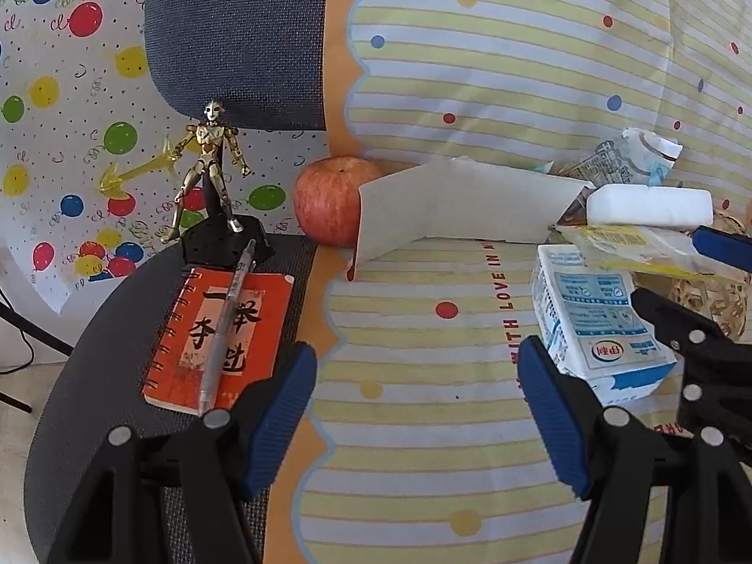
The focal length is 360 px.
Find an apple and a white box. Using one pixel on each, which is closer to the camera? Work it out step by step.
Apple: at (327, 202), depth: about 25.1 cm
White box: at (593, 334), depth: about 17.8 cm
Comparison: 17.8 < 25.1
Answer: white box
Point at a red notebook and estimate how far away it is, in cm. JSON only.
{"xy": [175, 371], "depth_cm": 16.5}
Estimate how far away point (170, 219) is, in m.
0.42
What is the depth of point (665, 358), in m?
0.16
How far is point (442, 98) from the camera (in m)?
0.25
